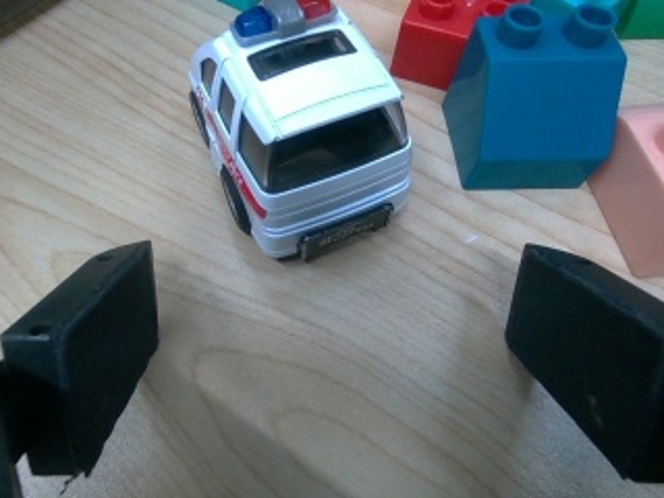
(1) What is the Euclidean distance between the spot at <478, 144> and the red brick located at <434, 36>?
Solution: It's about 3.7 cm.
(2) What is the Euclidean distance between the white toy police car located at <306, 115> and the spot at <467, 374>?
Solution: It's about 6.4 cm.
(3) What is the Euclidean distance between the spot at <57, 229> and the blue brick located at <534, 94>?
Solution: It's about 12.1 cm.
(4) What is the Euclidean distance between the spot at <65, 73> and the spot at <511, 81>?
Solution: It's about 12.9 cm.
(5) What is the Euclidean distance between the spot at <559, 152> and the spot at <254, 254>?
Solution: It's about 7.8 cm.
